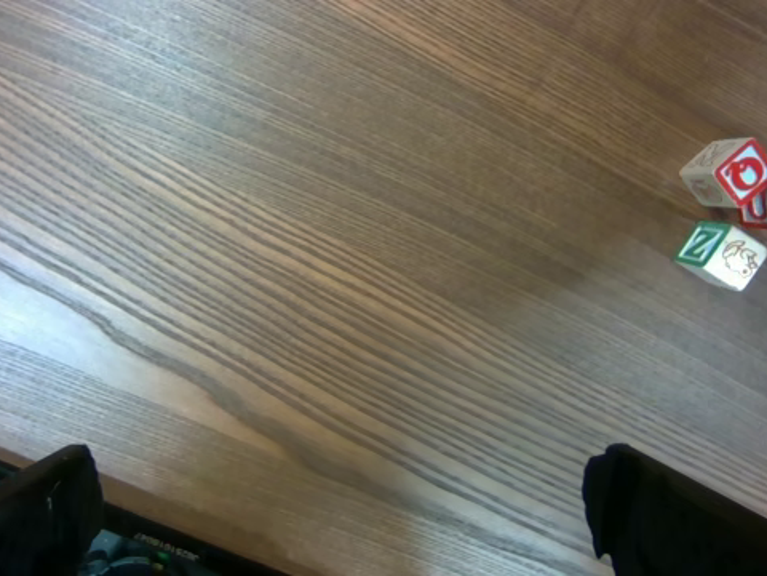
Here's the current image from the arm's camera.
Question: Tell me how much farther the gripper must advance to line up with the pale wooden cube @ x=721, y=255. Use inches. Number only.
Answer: 8.4

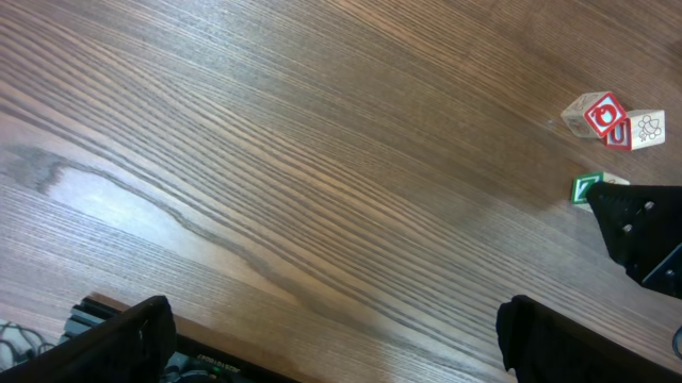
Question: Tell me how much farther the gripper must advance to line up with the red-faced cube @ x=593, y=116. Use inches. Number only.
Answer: 8.9

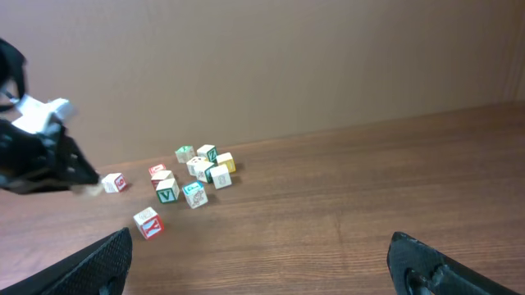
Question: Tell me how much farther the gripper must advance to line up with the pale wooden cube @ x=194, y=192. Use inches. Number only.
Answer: 11.4

